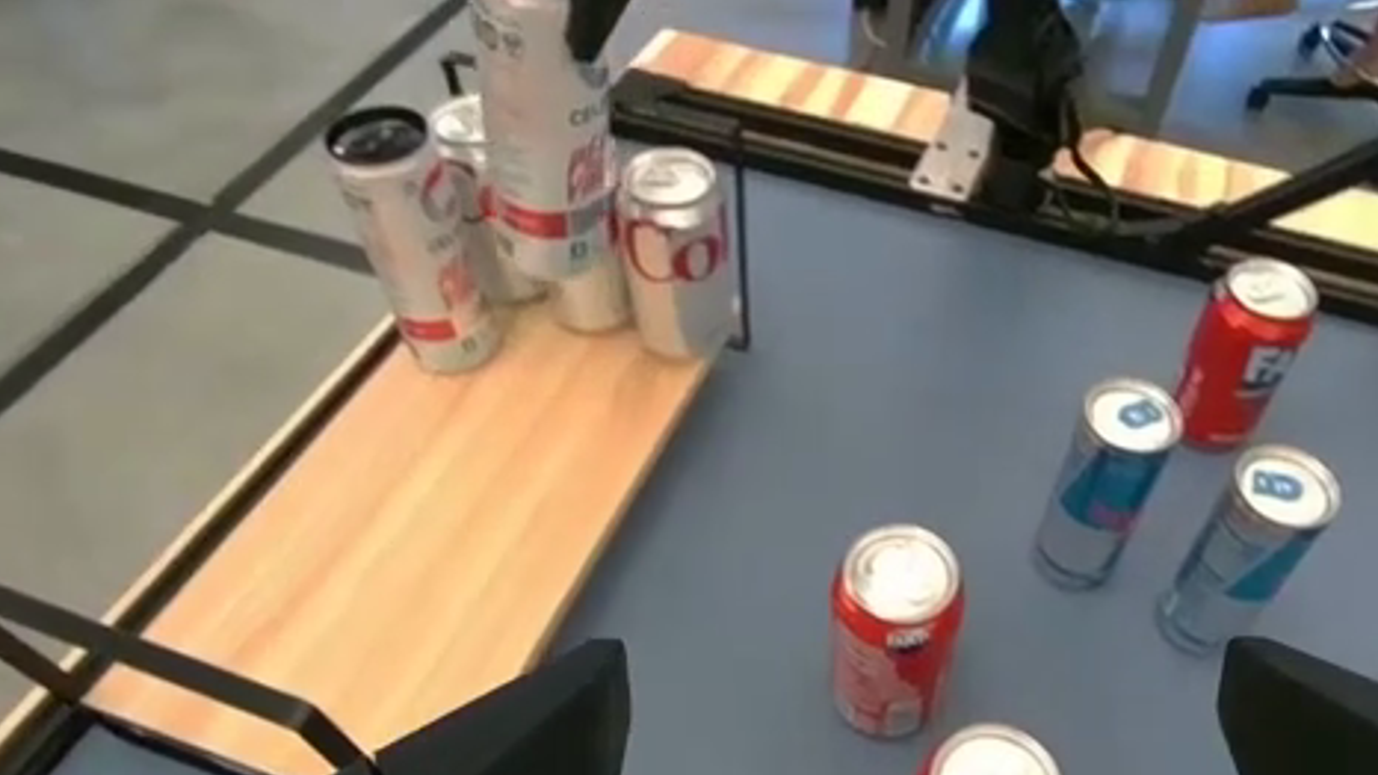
the on-screen vertical direction for getting the silver can at pixel (403, 193) to the blue-tabbed can at pixel (1128, 433) is down
If the robot picked up the silver can at pixel (403, 193), it would carry it to the blue-tabbed can at pixel (1128, 433) by moving it to the right in the frame.
Horizontally in the image, the red can at pixel (1258, 312) is, relative to the silver can at pixel (403, 193), to the right.
The vertical direction in the picture that takes the blue-tabbed can at pixel (1128, 433) to the red can at pixel (1258, 312) is up.
